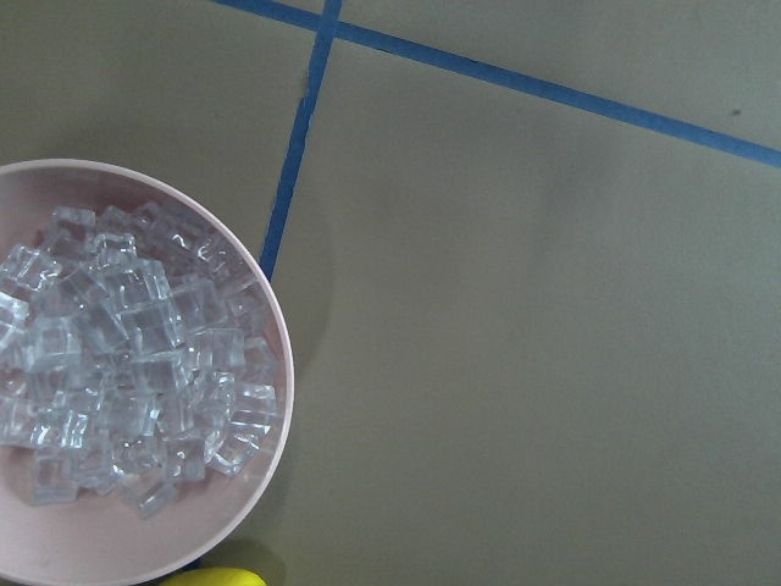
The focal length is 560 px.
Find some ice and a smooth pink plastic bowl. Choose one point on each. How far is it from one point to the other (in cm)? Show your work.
Ice: at (53, 488), depth ≈ 30.7 cm
Smooth pink plastic bowl: at (88, 542), depth ≈ 29.6 cm
Difference in the image plane ≈ 3.5 cm
Depth difference = 30.7 - 29.6 = 1.1 cm
Total distance = √(difference in the image plane² + depth difference²) = √(3.5² + 1.1²) = 3.7 cm
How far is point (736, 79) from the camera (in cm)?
35.5
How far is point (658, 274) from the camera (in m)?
0.364
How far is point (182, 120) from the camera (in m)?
0.343
